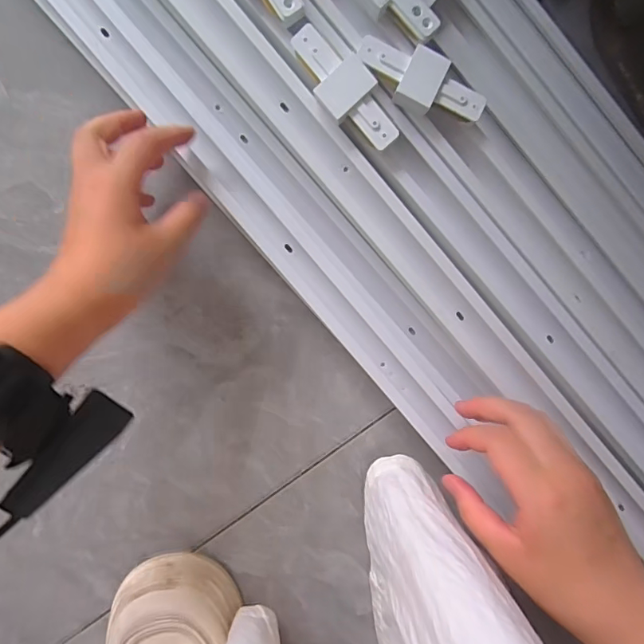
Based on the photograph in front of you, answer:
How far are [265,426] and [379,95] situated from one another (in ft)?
0.85

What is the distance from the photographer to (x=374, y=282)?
357 millimetres

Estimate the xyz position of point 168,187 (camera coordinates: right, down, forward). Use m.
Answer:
(-0.116, -0.102, 0.345)

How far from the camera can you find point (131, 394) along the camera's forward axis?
358 millimetres

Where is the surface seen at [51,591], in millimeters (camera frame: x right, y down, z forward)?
(-215, 214, 361)

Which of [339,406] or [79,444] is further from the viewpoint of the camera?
[339,406]

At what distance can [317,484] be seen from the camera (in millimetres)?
374

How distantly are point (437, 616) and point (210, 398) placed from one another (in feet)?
0.74

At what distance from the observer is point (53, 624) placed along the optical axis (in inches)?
14.28

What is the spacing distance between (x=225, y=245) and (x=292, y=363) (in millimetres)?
108

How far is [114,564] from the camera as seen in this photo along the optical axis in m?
0.36

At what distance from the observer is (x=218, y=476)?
368 millimetres

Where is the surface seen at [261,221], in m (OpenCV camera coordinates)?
(-0.045, -0.075, 0.338)

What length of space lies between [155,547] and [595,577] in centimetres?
30.9

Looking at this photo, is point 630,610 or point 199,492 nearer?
point 630,610

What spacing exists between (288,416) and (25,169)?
0.28m

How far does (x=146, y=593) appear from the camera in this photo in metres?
0.32

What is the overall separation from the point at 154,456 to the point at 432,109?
1.091ft

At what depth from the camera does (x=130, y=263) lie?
0.26 metres

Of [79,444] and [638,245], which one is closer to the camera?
[79,444]

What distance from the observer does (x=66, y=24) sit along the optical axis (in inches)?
12.91
